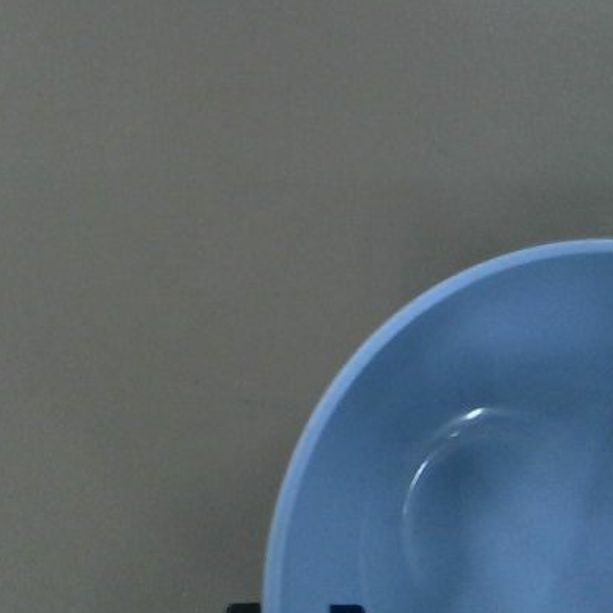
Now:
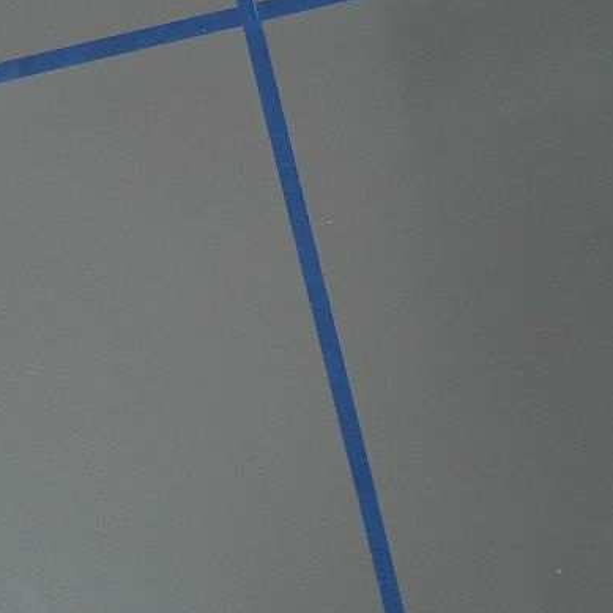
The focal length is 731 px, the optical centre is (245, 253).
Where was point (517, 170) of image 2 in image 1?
[170, 263]
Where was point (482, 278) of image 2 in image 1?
[60, 424]
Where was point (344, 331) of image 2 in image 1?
out of view
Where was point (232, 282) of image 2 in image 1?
out of view
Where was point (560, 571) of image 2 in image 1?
out of view
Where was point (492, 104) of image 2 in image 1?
[160, 149]
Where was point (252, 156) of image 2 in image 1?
out of view
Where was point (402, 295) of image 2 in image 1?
out of view
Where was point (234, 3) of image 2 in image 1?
out of view
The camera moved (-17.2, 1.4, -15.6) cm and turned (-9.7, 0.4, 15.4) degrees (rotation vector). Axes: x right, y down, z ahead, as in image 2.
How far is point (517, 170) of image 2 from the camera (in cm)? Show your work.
Same point in image 1: (170, 263)
Lens distortion: small
Without the rotation = (170, 263) rotated by (9.7, -0.4, -15.4) degrees = (153, 160)
Parallax in x = 153 - 517 = -364 px
Pixels from centre = 153 - 245 = -92 px
Depth = (focal length * move right - pixels from centre * move ahead) / parallax = (731 * (-17.2) - (-92) * (-15.6)) / (-364) = (-12573.2 - 1435.2) / (-364) = -14008.4 / (-364) = 38.5 cm
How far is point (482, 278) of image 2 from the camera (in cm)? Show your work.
Same point in image 1: (60, 424)
Lens distortion: small
Without the rotation = (60, 424) rotated by (9.7, -0.4, -15.4) degrees = (95, 341)
Parallax in x = 95 - 482 = -387 px
Pixels from centre = 95 - 245 = -150 px
Depth = (focal length * move right - pixels from centre * move ahead) / parallax = (731 * (-17.2) - (-150) * (-15.6)) / (-387) = (-12573.2 - 2340) / (-387) = -14913.2 / (-387) = 38.5 cm
